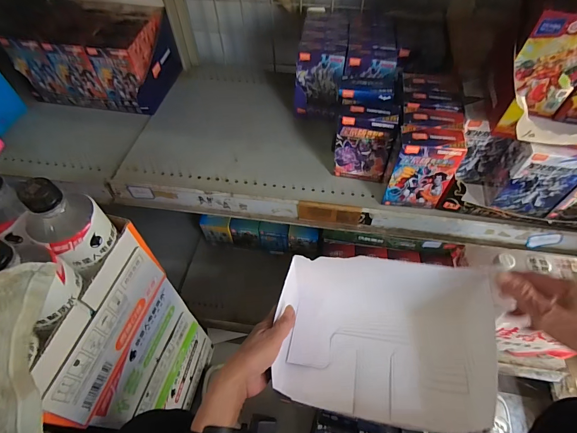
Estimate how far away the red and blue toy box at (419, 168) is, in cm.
41.6
